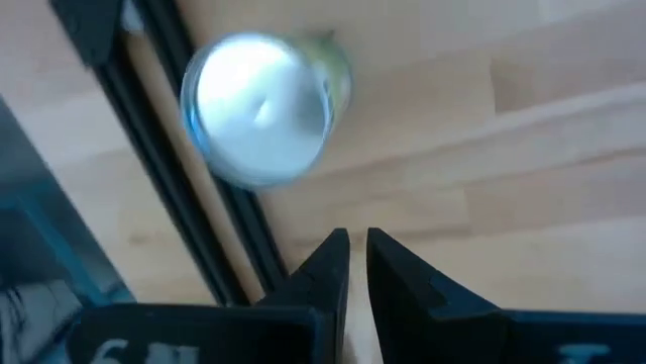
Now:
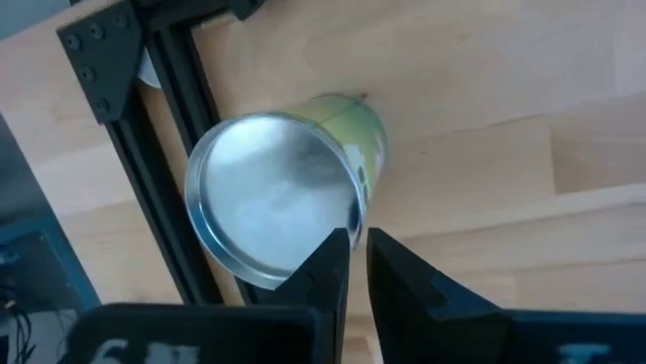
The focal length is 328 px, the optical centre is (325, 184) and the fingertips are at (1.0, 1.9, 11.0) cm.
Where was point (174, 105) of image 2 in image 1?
[158, 47]
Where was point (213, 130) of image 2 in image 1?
[199, 53]
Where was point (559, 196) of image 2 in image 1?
[499, 115]
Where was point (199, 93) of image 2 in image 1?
[181, 34]
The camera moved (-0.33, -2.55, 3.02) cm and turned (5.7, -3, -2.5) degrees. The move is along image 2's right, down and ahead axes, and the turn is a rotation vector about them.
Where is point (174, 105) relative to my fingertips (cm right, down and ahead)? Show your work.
In image 1: (158, 47)
Lens distortion: small
With the camera's turn undone = (158, 47) rotated by (-5.7, 3, 2.5) degrees = (190, 80)
Parallax in y = 80 - 105 = -25 px
Pixels from centre = 80 - 184 = -104 px
Depth = (focal length · move down - pixels from centre · move ahead) / parallax = (328 · (-2.55) - (-104) · 3.02) / (-25) = (-836.4 - (-314.08)) / (-25) = -522.32 / (-25) = 20.9 cm
Right of the camera ≈ -9.8 cm
Down from the camera ≈ -5.1 cm
Offset = (right, down, depth) - fingertips = (-9.8, -5.1, 20.9) - (1.0, 1.9, 11.0) = (-10.8, -7.0, 9.9) cm
If I closed now, would that point be between the fingertips? no
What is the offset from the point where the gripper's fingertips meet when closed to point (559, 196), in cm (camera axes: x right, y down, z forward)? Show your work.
In image 1: (499, 115)
Lens distortion: small
With the camera's turn undone = (499, 115) rotated by (-5.7, 3, 2.5) degrees = (521, 155)
Parallax in y = 155 - 196 = -41 px
Pixels from centre = 155 - 184 = -29 px
Depth = (focal length · move down - pixels from centre · move ahead) / parallax = (328 · (-2.55) - (-29) · 3.02) / (-41) = (-836.4 - (-87.58)) / (-41) = -748.82 / (-41) = 18.3 cm
Right of the camera ≈ 13.3 cm
Down from the camera ≈ 0.7 cm
Offset = (right, down, depth) - fingertips = (13.3, 0.7, 18.3) - (1.0, 1.9, 11.0) = (12.3, -1.2, 7.3) cm
If I closed now, would that point be between the fingertips? no
